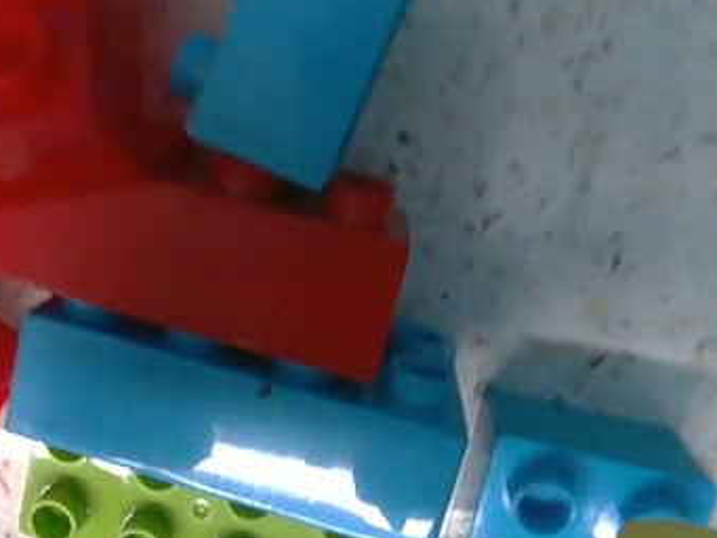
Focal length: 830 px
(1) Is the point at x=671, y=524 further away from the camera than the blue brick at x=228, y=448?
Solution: no
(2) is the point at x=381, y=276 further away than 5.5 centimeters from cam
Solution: yes
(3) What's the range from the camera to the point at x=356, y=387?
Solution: It's roughly 11.5 centimeters from the lens.
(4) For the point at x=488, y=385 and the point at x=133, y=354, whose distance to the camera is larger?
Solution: Farther: the point at x=488, y=385
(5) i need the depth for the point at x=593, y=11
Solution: The depth is 12.8 centimeters.
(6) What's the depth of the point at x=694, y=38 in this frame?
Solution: 12.8 centimeters or so.
